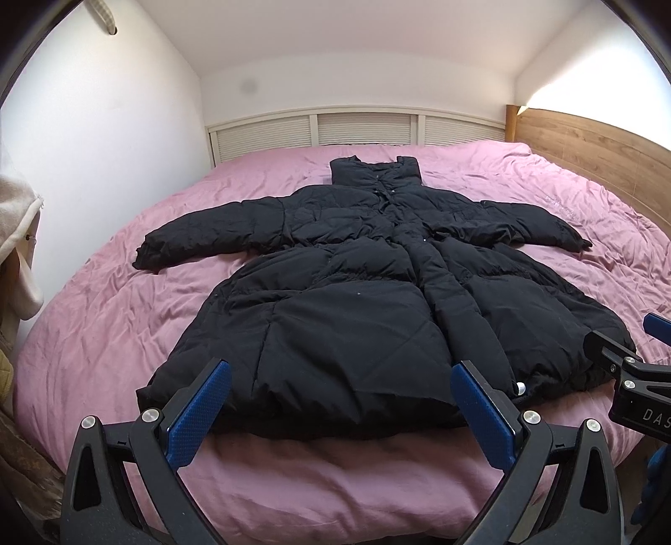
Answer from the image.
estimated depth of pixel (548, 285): 12.1 in
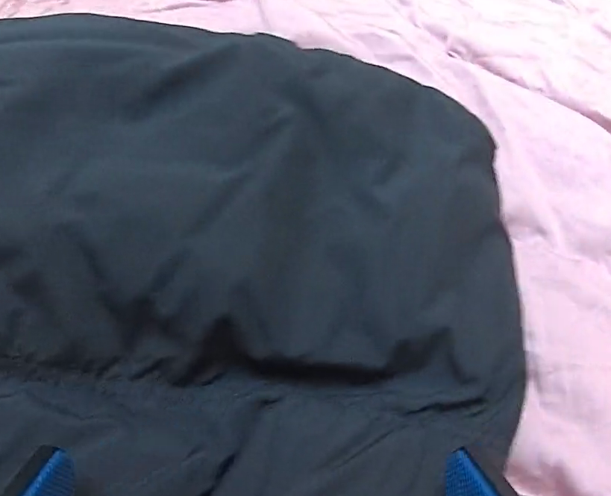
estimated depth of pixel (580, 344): 9.0 in
